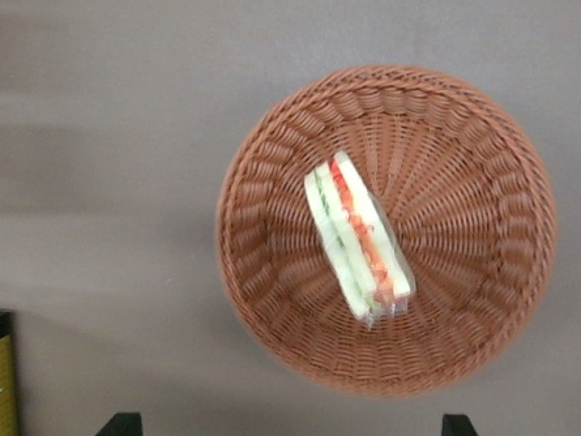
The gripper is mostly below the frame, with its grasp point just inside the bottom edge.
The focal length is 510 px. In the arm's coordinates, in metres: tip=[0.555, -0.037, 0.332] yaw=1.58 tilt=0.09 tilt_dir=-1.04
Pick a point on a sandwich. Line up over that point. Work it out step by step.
Sandwich: at (359, 239)
Where the gripper would land: (338, 263)
Gap right in the image ≈ 0.016 m
Gap up in the image ≈ 0.018 m
Image right, in the arm's axes = (cos(yaw), sin(yaw)) = (cos(1.58), sin(1.58)) = (-0.009, 1.000)
Image up, in the arm's axes = (-sin(yaw), cos(yaw)) = (-1.000, -0.009)
Move = gap right · image right + gap up · image up = 0.016 · (-0.009, 1.000) + 0.018 · (-1.000, -0.009) = (-0.018, 0.016) m
Goal = tip + move = (0.555, -0.037) + (-0.018, 0.016) = (0.537, -0.021) m
Distance to move = √((-0.018)² + 0.016²) = 0.024 m
Already lined up (within 0.02 m)? 0.024 ≥ 0.02, so no
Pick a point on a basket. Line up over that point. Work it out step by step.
Basket: at (486, 200)
Where the gripper would land: (338, 263)
Gap right in the image ≈ 0.131 m
Gap up in the image ≈ 0.039 m
Image right, in the arm's axes = (cos(yaw), sin(yaw)) = (cos(1.58), sin(1.58)) = (-0.009, 1.000)
Image up, in the arm's axes = (-sin(yaw), cos(yaw)) = (-1.000, -0.009)
Move = gap right · image right + gap up · image up = 0.131 · (-0.009, 1.000) + 0.039 · (-1.000, -0.009) = (-0.040, 0.131) m
Goal = tip + move = (0.555, -0.037) + (-0.040, 0.131) = (0.515, 0.094) m
Distance to move = √((-0.040)² + 0.131²) = 0.137 m
Already lined up (within 0.02 m)? 0.137 ≥ 0.02, so no
